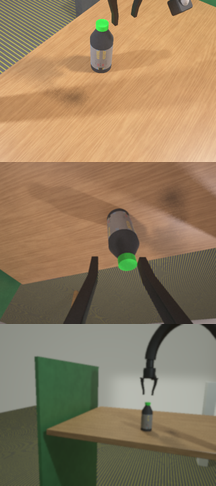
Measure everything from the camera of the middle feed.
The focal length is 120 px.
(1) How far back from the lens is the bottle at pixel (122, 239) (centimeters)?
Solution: Looks like 19.9 cm.
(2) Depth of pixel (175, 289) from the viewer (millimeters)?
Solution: The depth is 2341 mm.
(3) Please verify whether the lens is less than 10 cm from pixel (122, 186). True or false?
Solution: false
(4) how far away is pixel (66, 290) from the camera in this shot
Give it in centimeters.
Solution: Depth: 227.2 cm.
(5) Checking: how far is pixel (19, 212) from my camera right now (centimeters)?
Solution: Estimated at 27.3 cm.
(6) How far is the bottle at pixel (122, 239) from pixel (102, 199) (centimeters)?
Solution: ~12.0 cm
